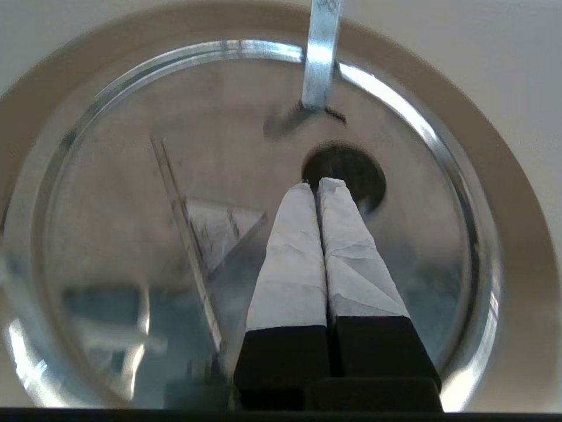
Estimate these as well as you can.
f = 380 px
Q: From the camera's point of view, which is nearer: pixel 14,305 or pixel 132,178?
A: pixel 14,305
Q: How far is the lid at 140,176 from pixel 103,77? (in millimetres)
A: 67 millimeters
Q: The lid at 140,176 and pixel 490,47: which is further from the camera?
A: pixel 490,47
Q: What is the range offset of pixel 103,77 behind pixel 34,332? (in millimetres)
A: 60 millimeters
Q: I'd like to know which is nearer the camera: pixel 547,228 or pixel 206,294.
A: pixel 206,294
